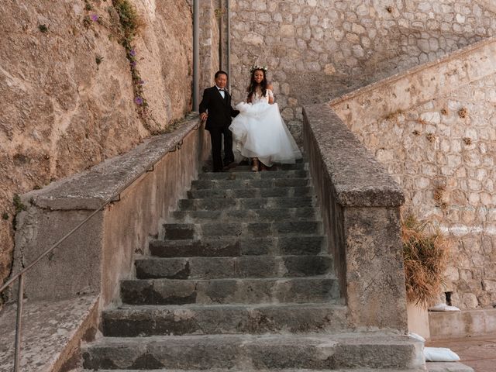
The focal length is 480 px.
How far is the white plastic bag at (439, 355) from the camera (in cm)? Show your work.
Endpoints: (424, 354), (458, 355)
Physical span ≈ 28.0 cm
Span in pixels = sqrt((458 - 424)^2 + (355 - 354)^2) = 34 px
Distance = focal length * physical span / span in pixels = 480 * 28.0 / 34 = 395.3 cm
